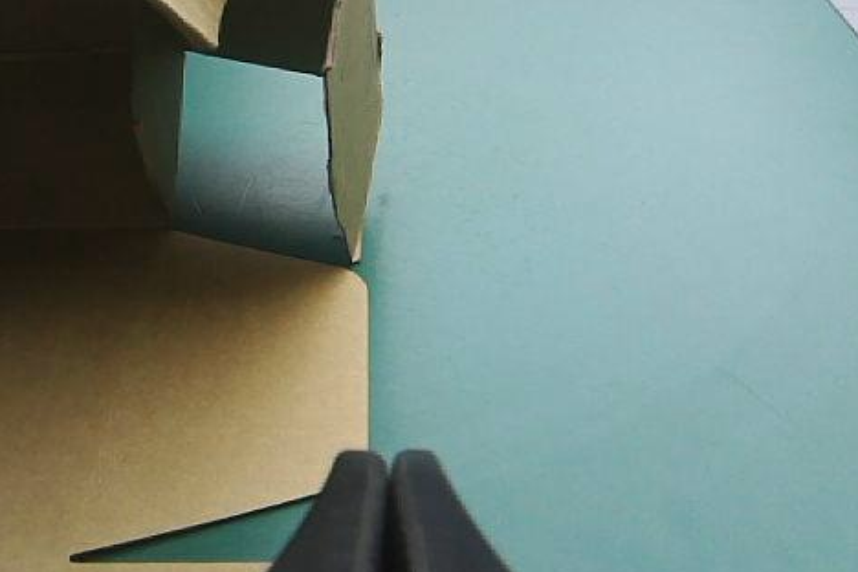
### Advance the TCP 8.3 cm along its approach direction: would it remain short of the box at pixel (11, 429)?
Yes.

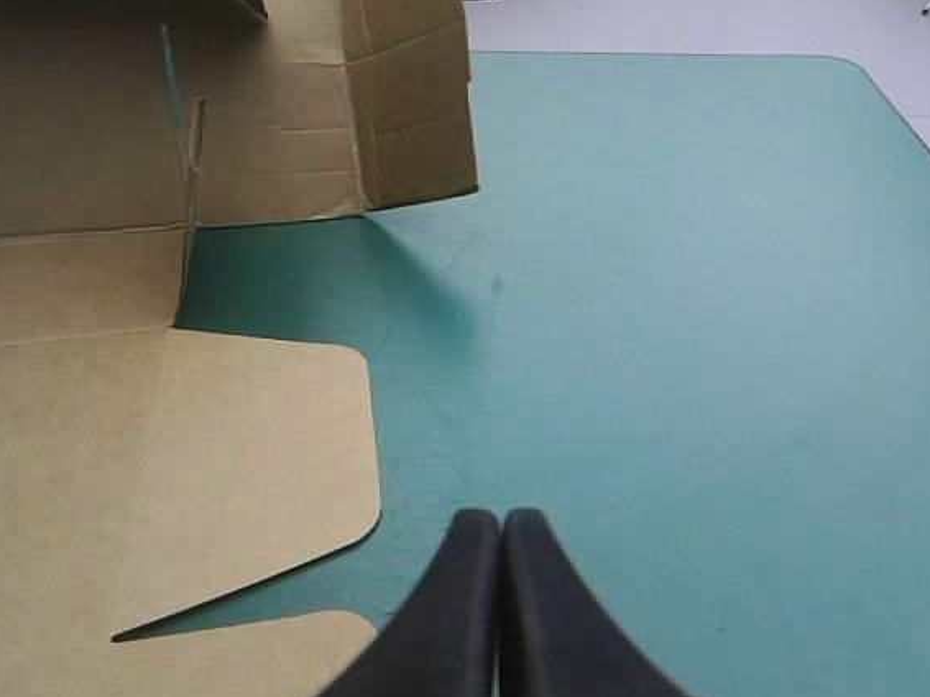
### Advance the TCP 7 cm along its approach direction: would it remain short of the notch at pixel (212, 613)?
Yes.

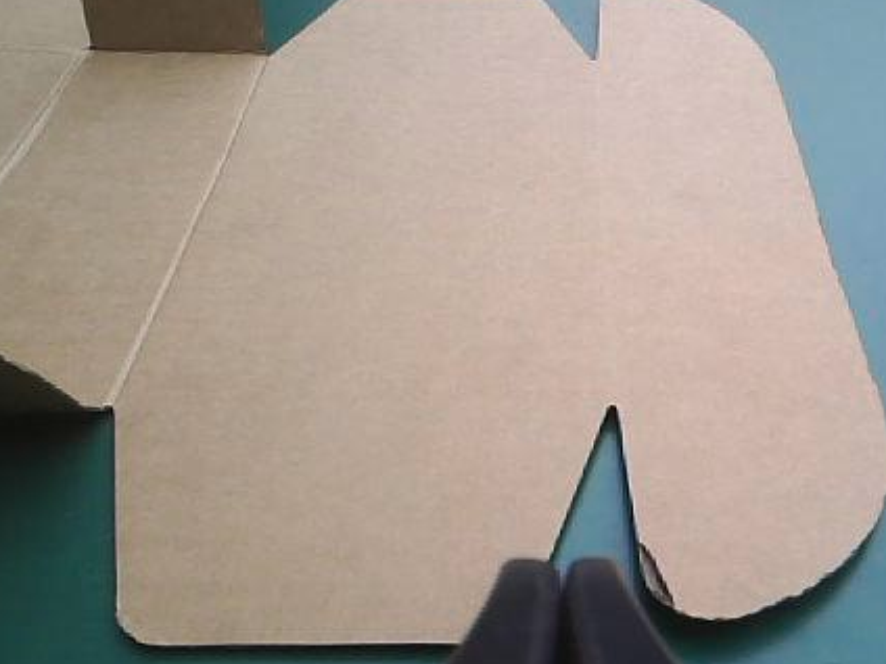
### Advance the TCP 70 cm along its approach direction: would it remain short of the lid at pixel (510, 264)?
No.

